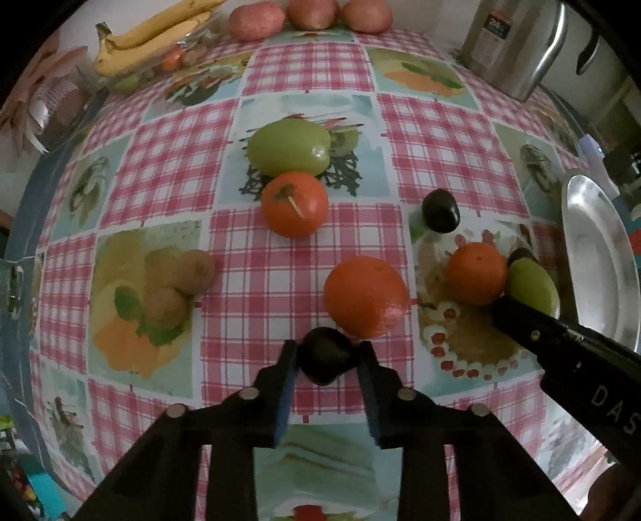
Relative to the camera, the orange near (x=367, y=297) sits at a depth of ten centimetres.
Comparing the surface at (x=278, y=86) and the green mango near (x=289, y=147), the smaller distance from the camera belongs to the green mango near (x=289, y=147).
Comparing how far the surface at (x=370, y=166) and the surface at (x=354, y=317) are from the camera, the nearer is the surface at (x=354, y=317).
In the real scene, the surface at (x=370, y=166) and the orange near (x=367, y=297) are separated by ten centimetres, point to point.
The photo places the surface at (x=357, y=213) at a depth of fifteen centimetres.
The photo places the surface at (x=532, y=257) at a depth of twelve centimetres.
